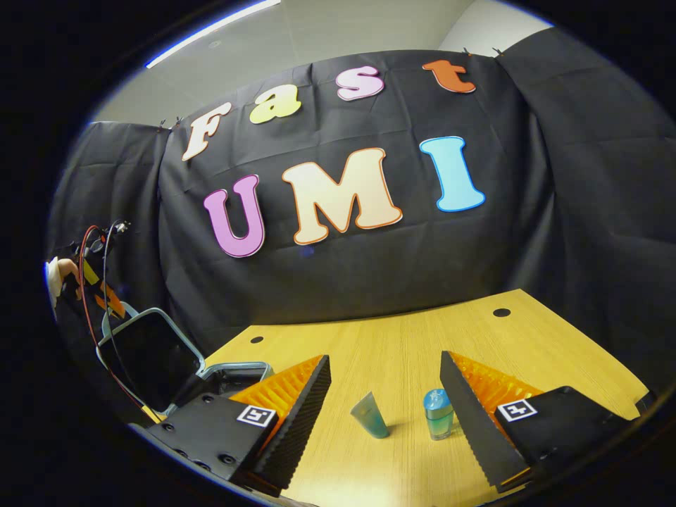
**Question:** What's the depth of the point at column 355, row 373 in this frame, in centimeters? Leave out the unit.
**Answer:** 48.5

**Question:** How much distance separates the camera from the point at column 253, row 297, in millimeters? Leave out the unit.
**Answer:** 872

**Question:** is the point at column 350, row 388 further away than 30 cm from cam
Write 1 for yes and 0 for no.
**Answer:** 1

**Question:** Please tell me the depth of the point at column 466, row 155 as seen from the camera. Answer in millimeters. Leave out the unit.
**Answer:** 610

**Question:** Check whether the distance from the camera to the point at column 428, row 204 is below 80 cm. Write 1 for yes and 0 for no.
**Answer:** 1

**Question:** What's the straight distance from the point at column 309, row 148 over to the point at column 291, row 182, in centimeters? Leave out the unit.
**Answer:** 15.7

